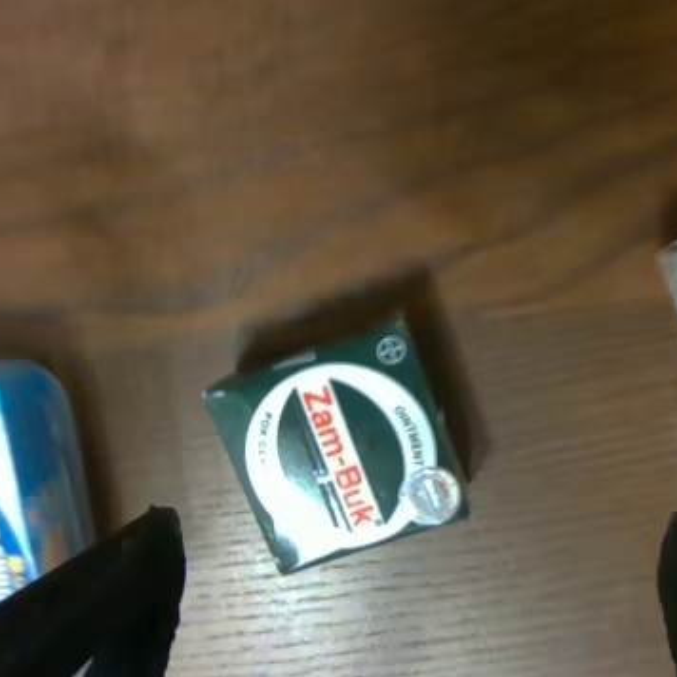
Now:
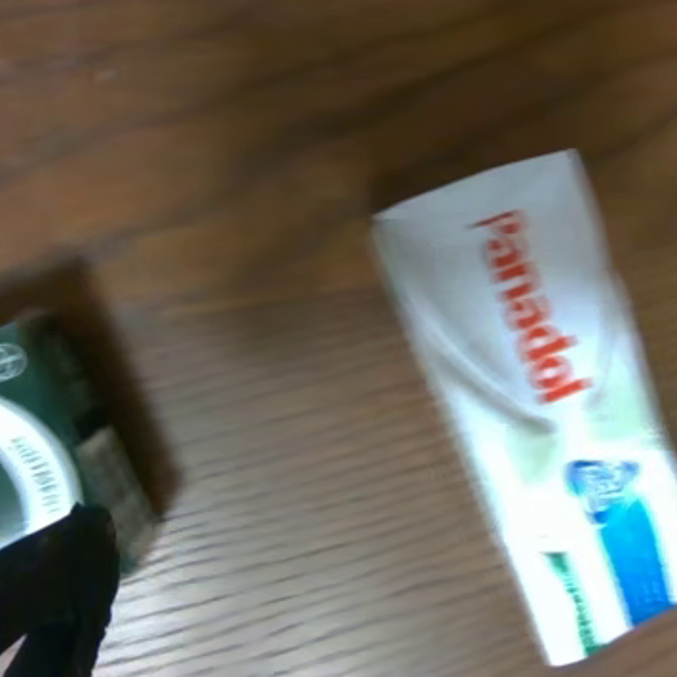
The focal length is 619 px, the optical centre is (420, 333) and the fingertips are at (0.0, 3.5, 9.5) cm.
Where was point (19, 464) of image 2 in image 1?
[400, 427]
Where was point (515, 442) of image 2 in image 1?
out of view
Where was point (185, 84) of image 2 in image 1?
[515, 132]
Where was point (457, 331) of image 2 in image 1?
out of view
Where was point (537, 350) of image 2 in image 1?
out of view
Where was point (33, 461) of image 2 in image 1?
[407, 425]
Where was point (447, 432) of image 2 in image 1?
out of view
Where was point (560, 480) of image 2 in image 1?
out of view
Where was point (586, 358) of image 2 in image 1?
out of view
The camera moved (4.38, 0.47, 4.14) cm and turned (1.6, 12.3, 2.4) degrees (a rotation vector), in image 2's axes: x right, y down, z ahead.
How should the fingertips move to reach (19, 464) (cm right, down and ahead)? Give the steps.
Same point in image 1: (400, 427)
Lens distortion: small
With the camera's turn undone = (400, 427) rotated by (-1.6, -12.3, -2.4) degrees = (268, 452)
Shift in x = 268 - 19 = 249 px
Pixels from centre = 268 - 420 = -152 px
Depth = (focal length * move right - pixels from centre * move ahead) / shift = (619 * 4.38 - (-152) * 4.14) / 249 = (2711.22 - (-629.28)) / 249 = 3340.5 / 249 = 13.4 cm
Right of the camera = (x - centre x) * depth / focal length = (19 - 420) * 13.4 / 619 = -8.7 cm
Down from the camera = (y - centre y) * depth / focal length = (464 - 333) * 13.4 / 619 = 2.8 cm
Offset = (right, down, depth) - fingertips = (-8.7, 2.8, 13.4) - (0.0, 3.5, 9.5) = (-8.7, -0.7, 3.9) cm
Would the fingertips close on that exact spot? no
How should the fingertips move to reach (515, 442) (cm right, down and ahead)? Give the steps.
Same point in image 1: out of view, so can't triangulate
Estimated depth: about 14.5 cm
Right of the camera = (x - centre x) * depth / focal length = (515 - 420) * 14.5 / 619 = 2.2 cm
Down from the camera = (y - centre y) * depth / focal length = (442 - 333) * 14.5 / 619 = 2.6 cm
Offset = (right, down, depth) - fingertips = (2.2, 2.6, 14.5) - (0.0, 3.5, 9.5) = (2.2, -0.9, 5.0) cm
Would the fingertips close on that exact spot? no
